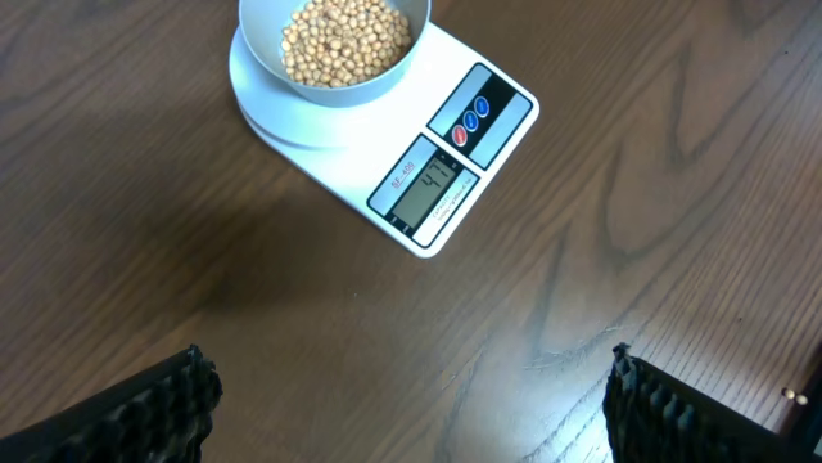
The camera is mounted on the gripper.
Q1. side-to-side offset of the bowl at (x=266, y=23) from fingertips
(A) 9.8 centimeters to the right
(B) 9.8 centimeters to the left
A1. B

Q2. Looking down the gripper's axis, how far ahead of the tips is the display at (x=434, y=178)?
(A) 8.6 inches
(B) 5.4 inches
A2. A

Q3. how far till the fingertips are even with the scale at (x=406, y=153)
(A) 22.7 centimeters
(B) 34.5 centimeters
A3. A

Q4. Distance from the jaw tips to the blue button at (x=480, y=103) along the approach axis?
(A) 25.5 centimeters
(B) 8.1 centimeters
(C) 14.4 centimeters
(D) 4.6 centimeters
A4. A

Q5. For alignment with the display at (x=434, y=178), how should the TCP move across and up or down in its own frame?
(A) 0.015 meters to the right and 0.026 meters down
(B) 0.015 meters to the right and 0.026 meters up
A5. A

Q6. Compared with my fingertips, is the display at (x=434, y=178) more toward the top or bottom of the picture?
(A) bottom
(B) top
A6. B

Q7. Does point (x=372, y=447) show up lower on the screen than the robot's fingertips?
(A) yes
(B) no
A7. A

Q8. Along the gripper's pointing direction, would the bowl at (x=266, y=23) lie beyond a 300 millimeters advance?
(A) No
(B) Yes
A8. A

